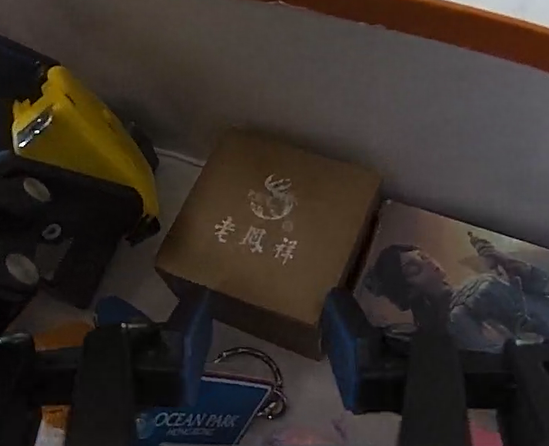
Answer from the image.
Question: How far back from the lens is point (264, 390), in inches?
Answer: 7.3

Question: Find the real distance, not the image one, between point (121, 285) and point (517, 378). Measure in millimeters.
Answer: 168

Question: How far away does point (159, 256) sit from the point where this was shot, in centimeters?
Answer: 18.2

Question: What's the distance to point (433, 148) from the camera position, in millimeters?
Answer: 173

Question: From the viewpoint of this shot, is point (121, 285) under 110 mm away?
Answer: no

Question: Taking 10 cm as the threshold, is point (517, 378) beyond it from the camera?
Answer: no

